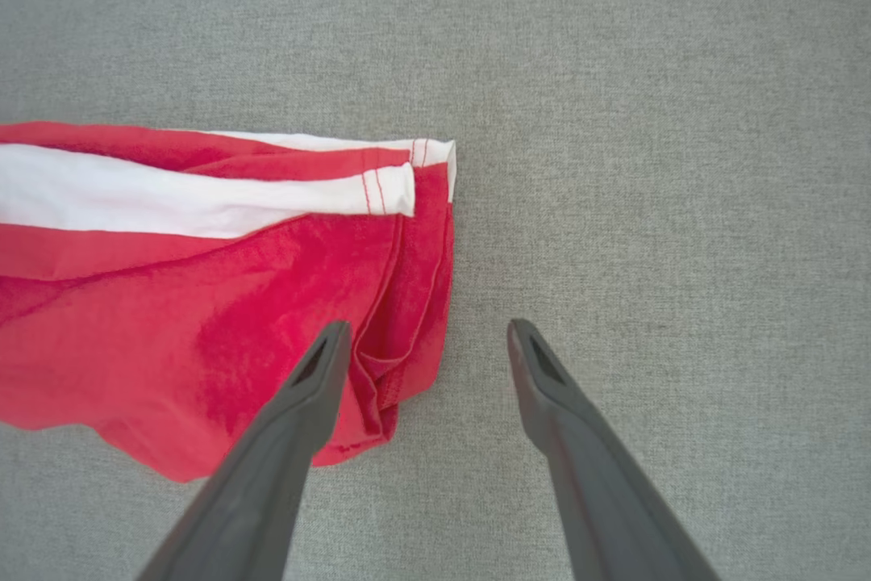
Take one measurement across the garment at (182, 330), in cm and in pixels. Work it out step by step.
Real size ≈ 13.5 cm
Edges: (176, 479), (192, 132)
Size in the image = √((192 − 176)² + (479 − 132)²) = 347 px
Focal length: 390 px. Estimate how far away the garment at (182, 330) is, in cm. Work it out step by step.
Distance from the camera = focal length × real size / size in the image = 390 × 13.5 / 347 = 15.2 cm
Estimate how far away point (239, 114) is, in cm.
17.8
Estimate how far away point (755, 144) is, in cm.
16.3
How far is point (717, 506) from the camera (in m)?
0.156
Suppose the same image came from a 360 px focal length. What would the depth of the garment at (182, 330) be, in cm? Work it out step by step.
Distance from the camera = focal length × real size / size in the image = 360 × 13.5 / 347 = 14.0 cm
